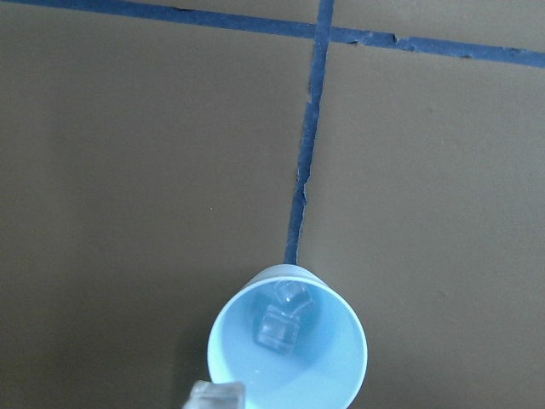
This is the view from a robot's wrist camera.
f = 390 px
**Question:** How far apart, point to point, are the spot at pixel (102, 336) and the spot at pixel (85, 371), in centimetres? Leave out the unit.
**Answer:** 2.8

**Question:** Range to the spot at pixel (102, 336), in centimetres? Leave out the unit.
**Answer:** 27.4

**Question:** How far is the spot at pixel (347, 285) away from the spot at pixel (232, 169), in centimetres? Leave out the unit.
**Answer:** 11.2

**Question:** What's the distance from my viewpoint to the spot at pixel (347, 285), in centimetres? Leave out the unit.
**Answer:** 27.0

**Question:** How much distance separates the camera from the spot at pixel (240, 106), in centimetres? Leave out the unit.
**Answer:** 26.5

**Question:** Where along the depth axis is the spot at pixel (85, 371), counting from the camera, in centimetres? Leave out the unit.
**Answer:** 27.5

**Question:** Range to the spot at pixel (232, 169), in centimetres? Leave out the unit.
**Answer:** 26.8

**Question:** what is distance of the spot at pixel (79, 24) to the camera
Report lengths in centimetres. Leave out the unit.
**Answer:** 26.4

